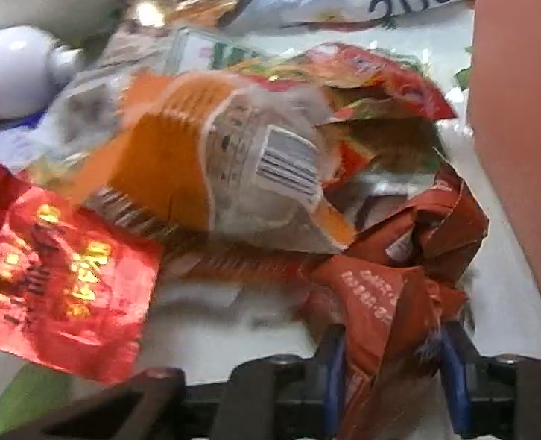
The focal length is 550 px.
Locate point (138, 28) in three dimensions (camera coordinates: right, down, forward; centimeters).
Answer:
(-8.8, -11.9, 33.2)

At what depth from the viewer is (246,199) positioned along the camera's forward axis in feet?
0.628

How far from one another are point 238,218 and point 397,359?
0.089 meters

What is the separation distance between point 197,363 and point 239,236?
49 millimetres

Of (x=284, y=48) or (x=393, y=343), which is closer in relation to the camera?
(x=393, y=343)

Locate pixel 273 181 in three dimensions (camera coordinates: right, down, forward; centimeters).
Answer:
(0.1, -1.3, 19.1)

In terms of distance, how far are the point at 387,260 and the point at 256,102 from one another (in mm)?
77

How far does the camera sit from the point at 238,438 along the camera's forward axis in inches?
2.89

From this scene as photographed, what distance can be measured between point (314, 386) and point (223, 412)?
0.021 m

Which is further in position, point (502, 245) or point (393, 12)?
point (393, 12)

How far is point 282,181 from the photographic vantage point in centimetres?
19.2

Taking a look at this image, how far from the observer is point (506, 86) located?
210 millimetres

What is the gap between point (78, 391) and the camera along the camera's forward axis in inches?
7.62

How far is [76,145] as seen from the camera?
0.273 m

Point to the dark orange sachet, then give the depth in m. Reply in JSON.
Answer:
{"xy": [382, 324], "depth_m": 0.124}

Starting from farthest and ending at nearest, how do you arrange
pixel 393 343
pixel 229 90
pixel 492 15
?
pixel 492 15, pixel 229 90, pixel 393 343

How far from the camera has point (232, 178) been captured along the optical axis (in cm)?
18.9

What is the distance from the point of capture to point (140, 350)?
0.671 ft
